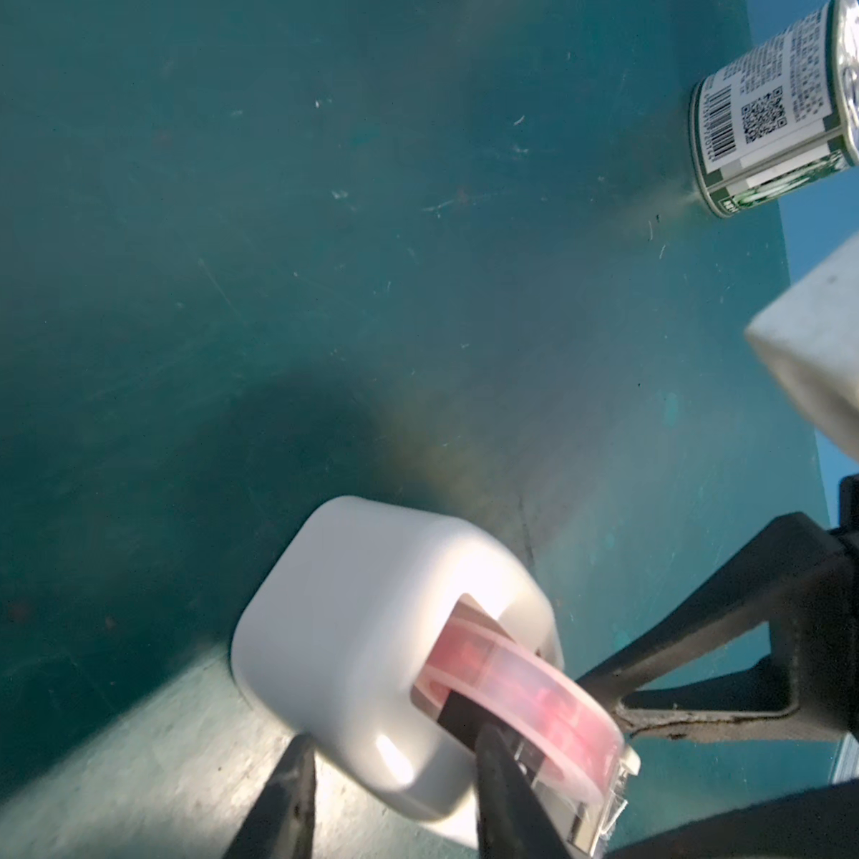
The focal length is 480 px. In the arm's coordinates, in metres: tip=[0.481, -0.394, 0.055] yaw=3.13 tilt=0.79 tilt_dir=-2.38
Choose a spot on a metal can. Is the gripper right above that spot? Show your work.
Metal can: pixel (780, 112)
Going straight down, the gripper lands at: (398, 712)
Gap right in the image ≈ 0.221 m
Gap up in the image ≈ 0.203 m
Image right, in the arm's axes = (cos(yaw), sin(yaw)) = (cos(3.13), sin(3.13)) = (-1.000, 0.012)
Image up, in the arm's axes = (-sin(yaw), cos(yaw)) = (-0.012, -1.000)
Move = gap right × image right + gap up × image up = 0.221 × (-1.000, 0.012) + 0.203 × (-0.012, -1.000) = (-0.223, -0.200) m
Target = tip + move = (0.481, -0.394) + (-0.223, -0.200) = (0.258, -0.594) m
Distance to move = √((-0.223)² + (-0.200)²) = 0.300 m
Lined up (within 0.02 m)? 0.300 ≥ 0.02, so no
